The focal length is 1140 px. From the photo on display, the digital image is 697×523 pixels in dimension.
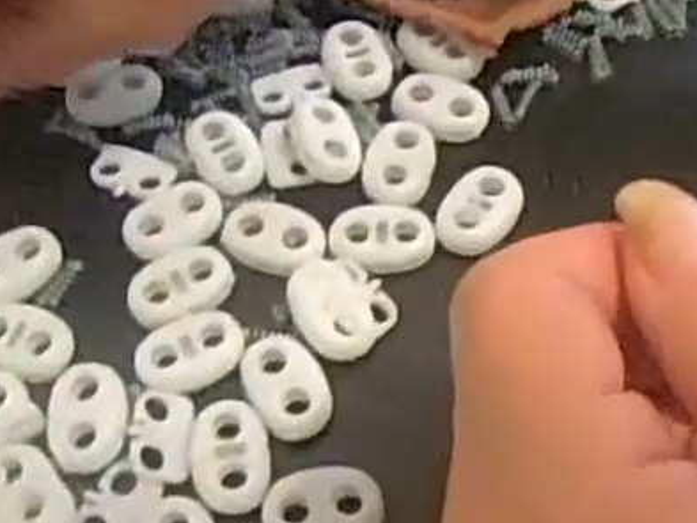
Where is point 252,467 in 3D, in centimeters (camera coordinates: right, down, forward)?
(-1.8, 3.9, 21.8)

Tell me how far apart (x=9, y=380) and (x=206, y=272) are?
0.150 ft

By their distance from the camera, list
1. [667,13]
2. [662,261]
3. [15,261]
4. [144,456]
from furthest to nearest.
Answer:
[667,13] > [15,261] > [144,456] > [662,261]

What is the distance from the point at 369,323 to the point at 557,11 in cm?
9.6

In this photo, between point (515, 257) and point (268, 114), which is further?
point (268, 114)

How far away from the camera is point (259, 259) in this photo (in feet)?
0.796

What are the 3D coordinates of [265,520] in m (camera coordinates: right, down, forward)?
(-0.016, 0.048, 0.213)

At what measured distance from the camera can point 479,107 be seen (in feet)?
0.862

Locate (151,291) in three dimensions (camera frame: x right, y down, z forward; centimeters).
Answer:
(-4.1, 0.6, 24.0)

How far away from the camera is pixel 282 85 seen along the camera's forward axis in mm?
270

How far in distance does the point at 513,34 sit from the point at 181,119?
0.081 metres

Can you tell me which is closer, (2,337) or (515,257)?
(515,257)

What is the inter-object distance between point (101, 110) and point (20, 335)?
0.202 ft

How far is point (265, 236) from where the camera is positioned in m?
0.245

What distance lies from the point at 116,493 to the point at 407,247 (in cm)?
7.8

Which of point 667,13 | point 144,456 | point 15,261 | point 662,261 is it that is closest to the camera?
point 662,261

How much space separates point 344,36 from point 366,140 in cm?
3.0

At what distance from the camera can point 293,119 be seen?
0.865 ft

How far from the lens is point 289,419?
0.223 meters

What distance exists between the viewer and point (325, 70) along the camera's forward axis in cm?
27.3

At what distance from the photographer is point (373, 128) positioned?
26.3 centimetres

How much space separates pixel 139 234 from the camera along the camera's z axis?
247mm

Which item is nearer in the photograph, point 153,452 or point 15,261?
point 153,452
